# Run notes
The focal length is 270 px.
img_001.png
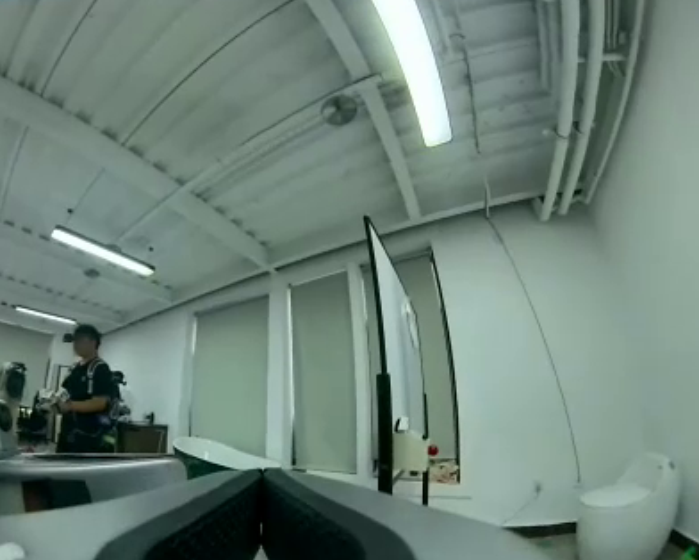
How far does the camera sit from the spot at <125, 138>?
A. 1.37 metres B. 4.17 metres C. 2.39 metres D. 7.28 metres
A
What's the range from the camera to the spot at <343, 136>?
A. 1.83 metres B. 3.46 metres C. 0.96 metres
A
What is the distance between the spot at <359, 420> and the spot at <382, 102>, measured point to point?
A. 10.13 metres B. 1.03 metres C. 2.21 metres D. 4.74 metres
C
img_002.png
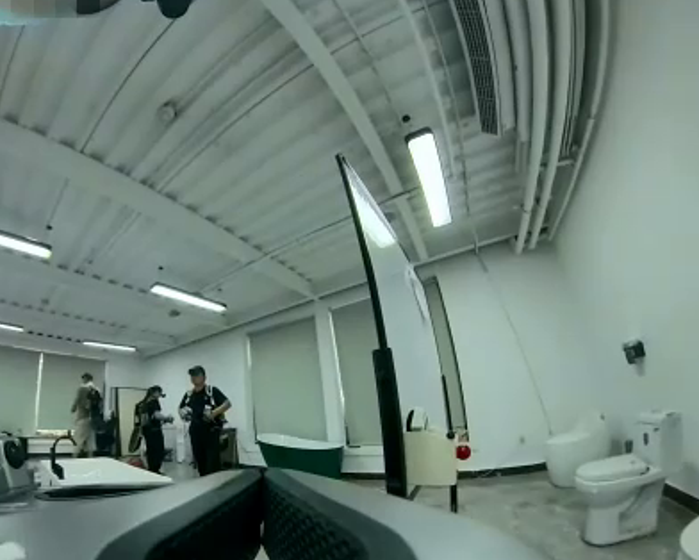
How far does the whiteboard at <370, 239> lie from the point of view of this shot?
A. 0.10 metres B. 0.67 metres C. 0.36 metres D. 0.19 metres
B
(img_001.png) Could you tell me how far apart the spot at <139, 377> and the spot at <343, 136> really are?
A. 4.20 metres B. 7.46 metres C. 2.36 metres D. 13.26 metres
A
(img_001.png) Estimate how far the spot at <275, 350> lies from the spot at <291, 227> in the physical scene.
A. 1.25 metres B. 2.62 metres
A
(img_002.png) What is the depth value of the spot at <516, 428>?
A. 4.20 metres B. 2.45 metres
B
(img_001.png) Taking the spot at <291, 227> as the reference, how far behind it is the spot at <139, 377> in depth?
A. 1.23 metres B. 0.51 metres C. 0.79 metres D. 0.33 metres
B
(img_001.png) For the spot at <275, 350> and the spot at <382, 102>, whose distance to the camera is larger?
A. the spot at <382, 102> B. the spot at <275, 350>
B
